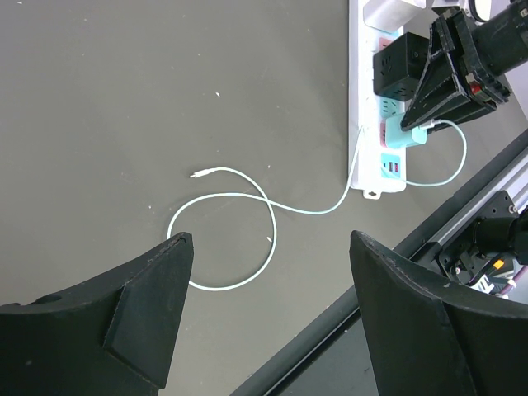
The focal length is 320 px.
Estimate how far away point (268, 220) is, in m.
0.396
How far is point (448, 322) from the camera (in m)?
0.064
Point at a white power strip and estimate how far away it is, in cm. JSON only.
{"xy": [369, 109], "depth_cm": 43.0}
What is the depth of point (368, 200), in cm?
45.3
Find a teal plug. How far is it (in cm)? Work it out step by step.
Location: (397, 139)
Edges: (386, 130), (426, 130)
Size in pixels = 426 − 386 = 40 px
True size ≈ 5.0 cm
Depth = focal length × true size ÷ size in pixels = 320 × 5.0 ÷ 40 = 40.0 cm
